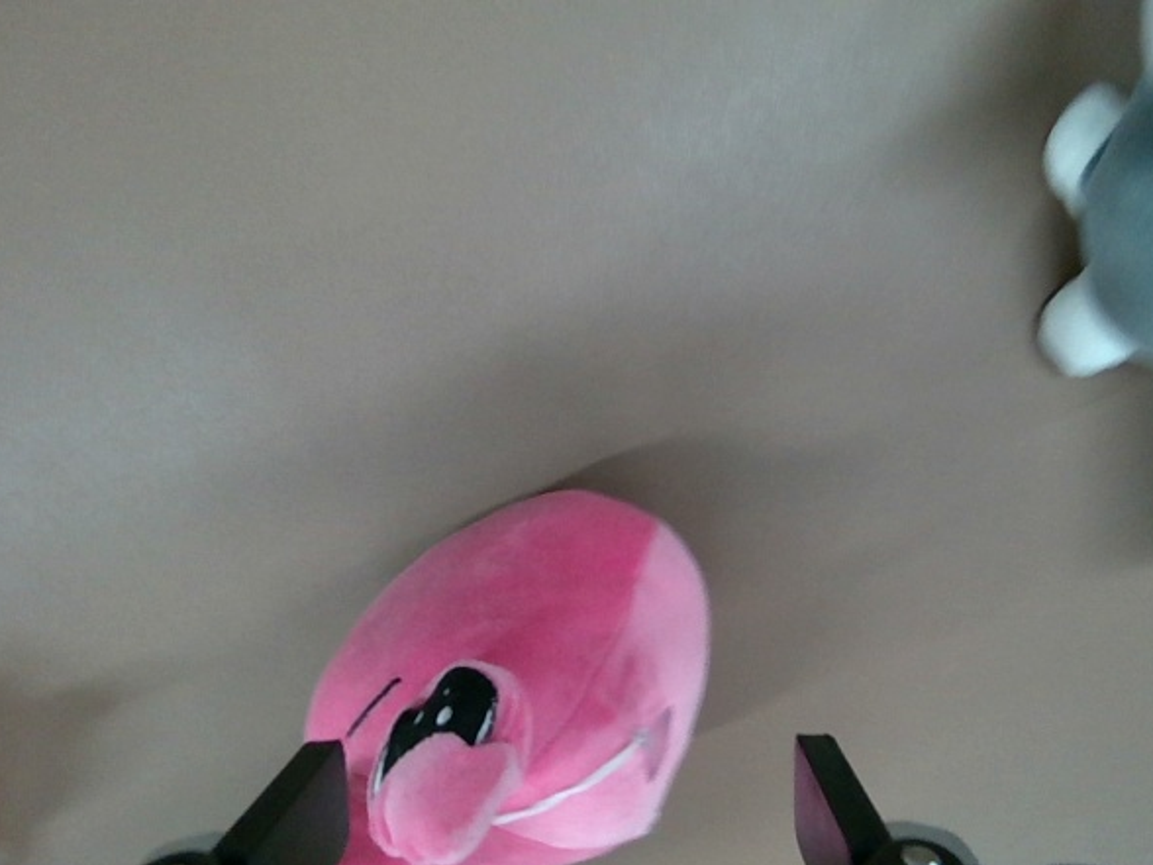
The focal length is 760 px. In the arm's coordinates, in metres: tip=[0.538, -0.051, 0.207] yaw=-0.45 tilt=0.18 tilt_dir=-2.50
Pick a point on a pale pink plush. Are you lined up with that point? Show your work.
Pale pink plush: at (567, 597)
Going straight down, the gripper lands at: (623, 517)
Gap right in the image ≈ -0.016 m
Gap up in the image ≈ -0.012 m
Image right, in the arm's axes = (cos(yaw), sin(yaw)) = (cos(-0.45), sin(-0.45)) = (0.900, -0.435)
Image up, in the arm's axes = (-sin(yaw), cos(yaw)) = (0.435, 0.900)
Move = gap right × image right + gap up × image up = -0.016 × (0.900, -0.435) + (-0.012) × (0.435, 0.900) = (-0.020, -0.004) m
Target = tip + move = (0.538, -0.051) + (-0.020, -0.004) = (0.518, -0.055) m
Distance to move = √((-0.020)² + (-0.004)²) = 0.02040 m
Lined up (within 0.02 m)? 0.02040 ≥ 0.02, so no
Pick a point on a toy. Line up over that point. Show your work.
Toy: at (1148, 167)
Going straight down, the gripper lands at: (623, 517)
Gap right in the image ≈ 0.182 m
Gap up in the image ≈ 0.132 m
Image right, in the arm's axes = (cos(yaw), sin(yaw)) = (cos(-0.45), sin(-0.45)) = (0.900, -0.435)
Image up, in the arm's axes = (-sin(yaw), cos(yaw)) = (0.435, 0.900)
Move = gap right × image right + gap up × image up = 0.182 × (0.900, -0.435) + 0.132 × (0.435, 0.900) = (0.221, 0.040) m
Target = tip + move = (0.538, -0.051) + (0.221, 0.040) = (0.759, -0.011) m
Distance to move = √(0.221² + 0.040²) = 0.225 m
Lined up already (within 0.02 m)? 0.225 ≥ 0.02, so no
